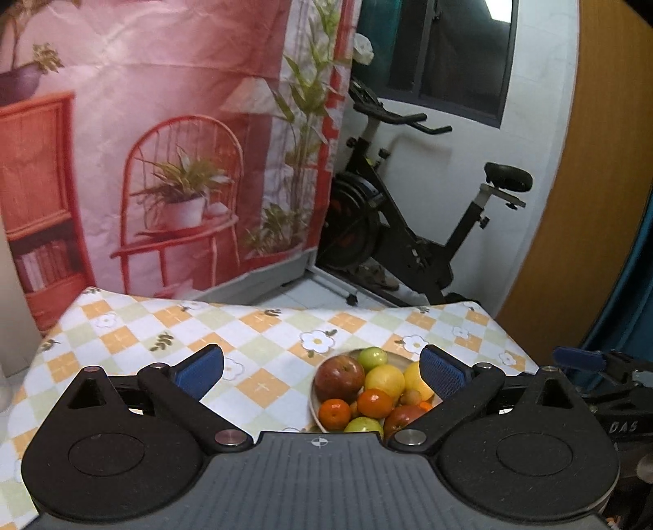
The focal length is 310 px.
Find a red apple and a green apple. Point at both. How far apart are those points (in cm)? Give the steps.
Red apple: at (341, 374), depth ~ 36.7 cm
Green apple: at (361, 424), depth ~ 31.7 cm
Gap in the image plane ~ 5.1 cm
Depth gap = 36.7 - 31.7 = 5.0 cm
Straight-line distance = sqrt(gap in the image plane**2 + depth gap**2) = sqrt(5.1**2 + 5.0**2) = 7.1 cm
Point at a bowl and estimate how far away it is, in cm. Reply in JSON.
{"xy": [314, 402], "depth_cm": 36.9}
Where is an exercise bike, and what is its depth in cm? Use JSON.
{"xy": [366, 225], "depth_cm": 139.2}
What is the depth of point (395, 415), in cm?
32.1
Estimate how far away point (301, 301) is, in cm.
142.0
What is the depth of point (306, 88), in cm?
96.5
